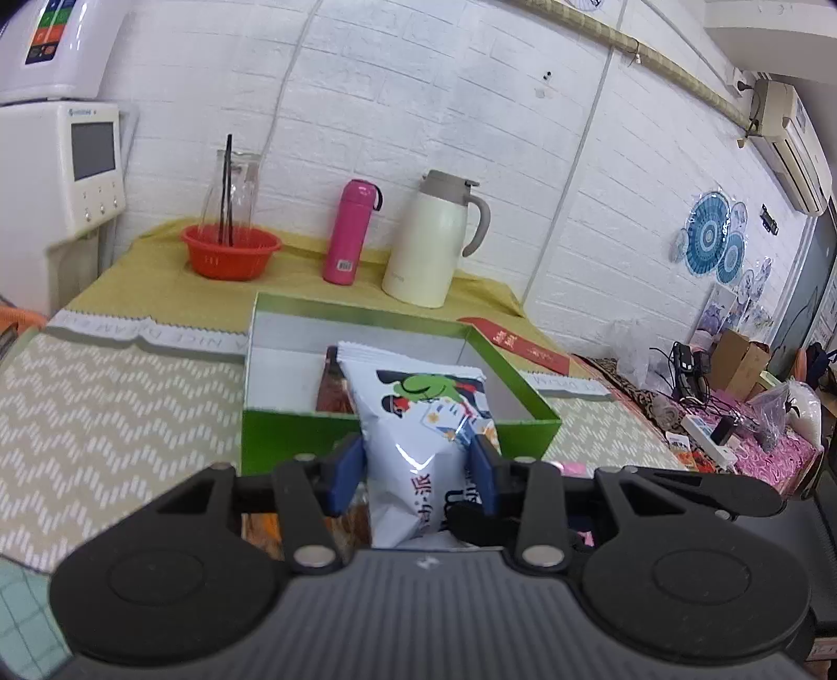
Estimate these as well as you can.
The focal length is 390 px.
Keeping the cream jug where it is, which way must the red basket @ column 230, row 254 be moved to reach it, right or left? Return JSON. -> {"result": "right"}
in the photo, does the red-brown snack have to go down or up to get to the pink bottle? Return JSON. -> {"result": "up"}
What should the robot do to move the red envelope @ column 516, row 343 to where the green box @ column 293, row 440 is? Give the distances along the camera's left/right, up/down and forward/back. Report lengths in mm. Count left and up and forward as positive. Return JSON. -> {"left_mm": 253, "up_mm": -73, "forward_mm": -469}
Given a maximum jaw aperture of 100 mm, is the pink bottle narrow enough to be grasped between the jaws? Return JSON. -> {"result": true}
Compared with the pink bottle, is the white snack packet closer to the camera or farther from it? Return JSON. -> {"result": "closer"}
